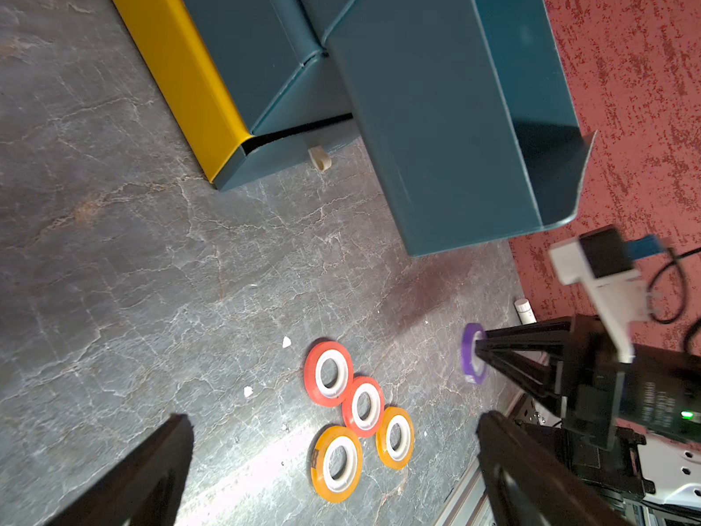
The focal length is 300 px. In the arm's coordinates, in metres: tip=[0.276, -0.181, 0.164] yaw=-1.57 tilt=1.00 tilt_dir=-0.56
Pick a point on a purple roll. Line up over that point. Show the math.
Purple roll: at (475, 368)
Spot straight below the gripper: (193, 394)
Gap right in the picture: about 0.237 m
Gap up in the picture: about 0.015 m
Picture right, in the arm's axes = (cos(yaw), sin(yaw)) = (cos(-1.57), sin(-1.57)) = (0.001, -1.000)
Picture up, in the arm's axes = (-sin(yaw), cos(yaw)) = (1.000, 0.001)
Move = gap right * picture right + gap up * picture up = 0.237 * (0.001, -1.000) + 0.015 * (1.000, 0.001) = (0.015, -0.237) m
Target = tip + move = (0.276, -0.181) + (0.015, -0.237) = (0.291, -0.418) m
Distance to move = sqrt(0.015^2 + (-0.237)^2) = 0.237 m
Lined up already (within 0.02 m)? 0.237 >= 0.02, so no
